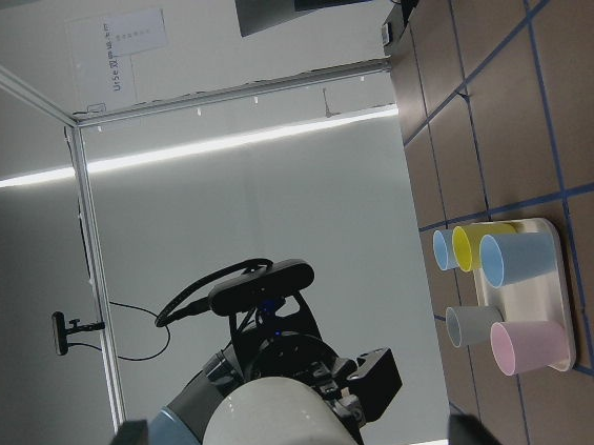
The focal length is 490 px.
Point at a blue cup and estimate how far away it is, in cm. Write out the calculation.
Location: (513, 258)
Opposite edges: (516, 234), (519, 281)
Span in pixels = √((519 - 516)² + (281 - 234)²) = 47 px
Physical span ≈ 6.5 cm
Depth = focal length · physical span / span in pixels = 490 · 6.5 / 47 = 67.8 cm
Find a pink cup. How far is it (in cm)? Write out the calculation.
Location: (525, 346)
Opposite edges: (529, 322), (530, 369)
Span in pixels = √((530 - 529)² + (369 - 322)²) = 47 px
Physical span ≈ 6.5 cm
Depth = focal length · physical span / span in pixels = 490 · 6.5 / 47 = 67.8 cm
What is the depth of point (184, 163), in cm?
264.7
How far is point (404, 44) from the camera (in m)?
1.193
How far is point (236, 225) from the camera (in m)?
2.618
